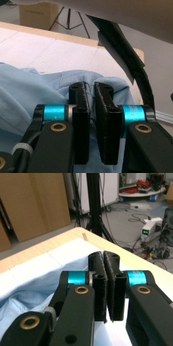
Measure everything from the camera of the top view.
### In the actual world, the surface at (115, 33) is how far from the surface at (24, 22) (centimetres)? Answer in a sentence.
The real-world distance between the surface at (115, 33) and the surface at (24, 22) is approximately 239.0 centimetres.

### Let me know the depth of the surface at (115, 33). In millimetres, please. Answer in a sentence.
The surface at (115, 33) is at a depth of 209 millimetres.

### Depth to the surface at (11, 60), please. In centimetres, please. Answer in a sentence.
The z-distance from the camera to the surface at (11, 60) is 42.0 centimetres.

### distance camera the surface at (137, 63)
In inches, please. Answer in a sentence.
The surface at (137, 63) appears at a camera distance of 8.5 inches.

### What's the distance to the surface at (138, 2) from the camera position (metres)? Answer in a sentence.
The surface at (138, 2) lies at roughly 0.177 metres from the camera.

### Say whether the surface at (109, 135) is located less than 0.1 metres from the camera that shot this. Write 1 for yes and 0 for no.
1

